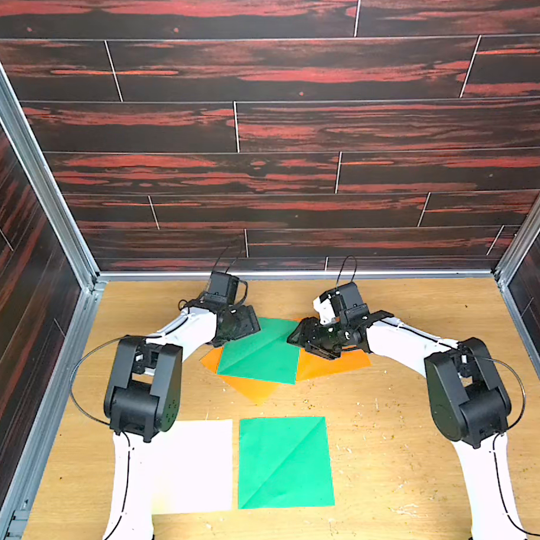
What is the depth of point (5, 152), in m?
0.914
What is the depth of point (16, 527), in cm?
83.8
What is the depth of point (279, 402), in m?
0.987
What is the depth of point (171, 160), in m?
0.965
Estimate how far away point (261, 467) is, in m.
0.897
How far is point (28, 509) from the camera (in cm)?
84.8
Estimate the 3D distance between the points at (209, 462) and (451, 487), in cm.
48.9
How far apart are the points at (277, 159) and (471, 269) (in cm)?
68.5
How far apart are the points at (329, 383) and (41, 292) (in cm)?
71.8
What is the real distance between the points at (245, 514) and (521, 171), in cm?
98.1
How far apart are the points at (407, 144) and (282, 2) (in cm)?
37.7
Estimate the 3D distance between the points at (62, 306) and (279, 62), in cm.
79.6
